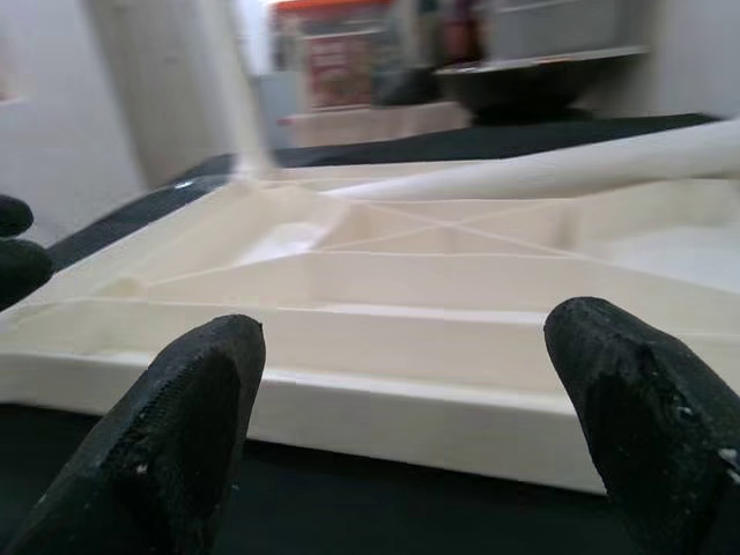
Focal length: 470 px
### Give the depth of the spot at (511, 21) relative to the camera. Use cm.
88.2 cm

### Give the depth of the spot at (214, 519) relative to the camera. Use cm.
7.6 cm

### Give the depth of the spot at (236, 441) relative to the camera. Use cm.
8.5 cm

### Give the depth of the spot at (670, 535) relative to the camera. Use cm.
6.5 cm

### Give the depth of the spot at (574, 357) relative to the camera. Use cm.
9.0 cm

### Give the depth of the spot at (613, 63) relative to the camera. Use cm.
88.7 cm

